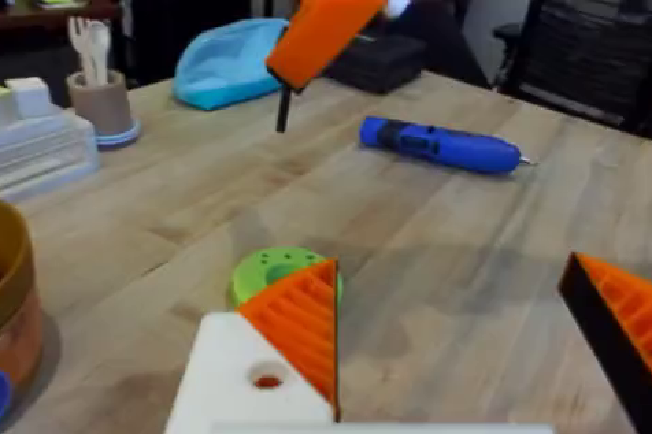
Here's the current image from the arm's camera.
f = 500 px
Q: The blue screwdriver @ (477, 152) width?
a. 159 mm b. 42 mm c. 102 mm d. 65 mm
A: b
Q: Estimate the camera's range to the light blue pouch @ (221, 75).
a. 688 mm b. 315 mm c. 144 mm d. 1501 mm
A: a
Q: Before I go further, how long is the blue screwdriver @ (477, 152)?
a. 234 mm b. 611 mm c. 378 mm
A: a
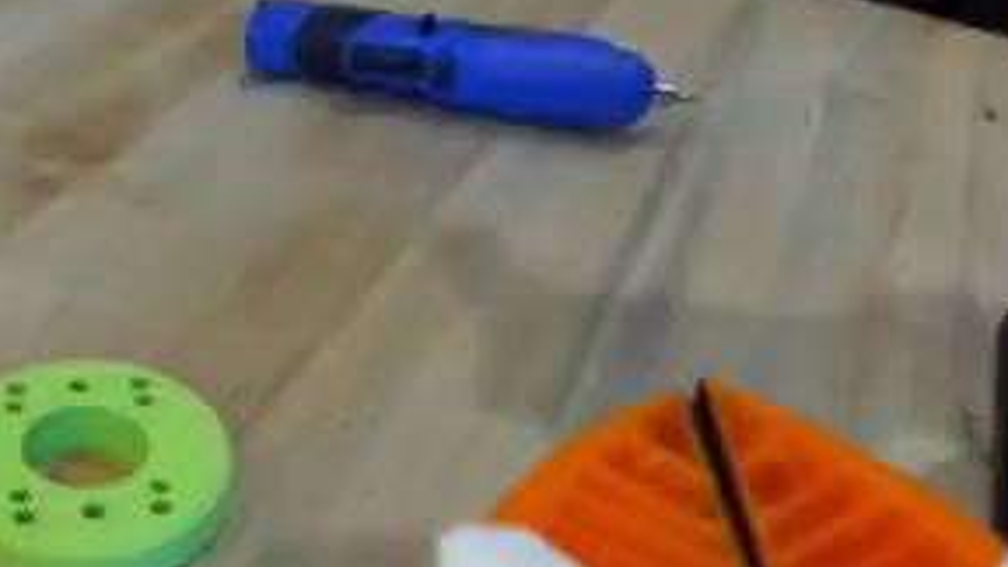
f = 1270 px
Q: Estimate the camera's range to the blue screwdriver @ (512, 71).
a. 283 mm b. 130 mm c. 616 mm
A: c
